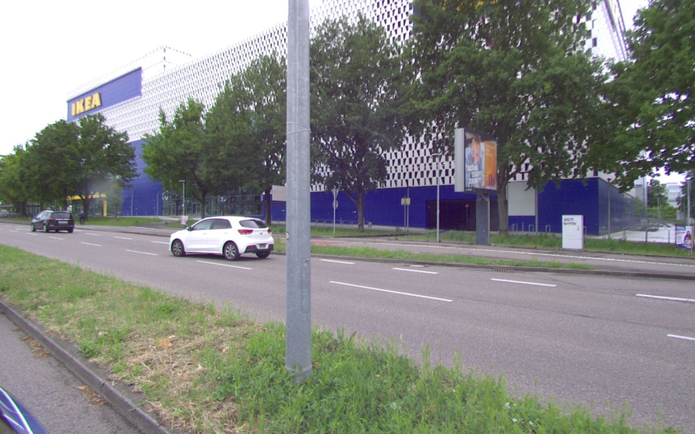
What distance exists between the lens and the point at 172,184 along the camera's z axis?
146 feet

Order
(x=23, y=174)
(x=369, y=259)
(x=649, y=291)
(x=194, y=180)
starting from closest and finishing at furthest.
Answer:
(x=649, y=291) → (x=369, y=259) → (x=194, y=180) → (x=23, y=174)

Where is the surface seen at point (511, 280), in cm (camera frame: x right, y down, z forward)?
(397, 149, 1009)

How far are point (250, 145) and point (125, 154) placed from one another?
30893 mm

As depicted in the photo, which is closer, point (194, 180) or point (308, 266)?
point (308, 266)

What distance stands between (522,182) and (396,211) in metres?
16.6

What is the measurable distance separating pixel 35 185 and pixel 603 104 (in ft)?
234

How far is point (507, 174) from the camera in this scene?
25.8 m

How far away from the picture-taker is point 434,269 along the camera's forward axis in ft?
40.2

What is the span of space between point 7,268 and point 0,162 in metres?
86.0

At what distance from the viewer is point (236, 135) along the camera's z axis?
117ft

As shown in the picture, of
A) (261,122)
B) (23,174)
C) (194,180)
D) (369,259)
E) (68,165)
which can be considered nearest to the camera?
(369,259)

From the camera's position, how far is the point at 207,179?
1747 inches

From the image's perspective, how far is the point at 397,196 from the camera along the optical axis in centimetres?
4638

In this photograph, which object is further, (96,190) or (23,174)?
(23,174)

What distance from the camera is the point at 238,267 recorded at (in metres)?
12.0

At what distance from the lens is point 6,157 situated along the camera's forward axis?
232 feet

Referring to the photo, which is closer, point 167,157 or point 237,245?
point 237,245

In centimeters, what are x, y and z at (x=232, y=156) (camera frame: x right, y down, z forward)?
(-1090, -555, 3903)

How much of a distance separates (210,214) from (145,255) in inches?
2178

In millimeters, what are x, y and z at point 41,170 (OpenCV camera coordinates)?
(-45205, -6663, 61294)

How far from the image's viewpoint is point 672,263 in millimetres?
14322

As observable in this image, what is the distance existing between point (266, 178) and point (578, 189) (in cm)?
2747
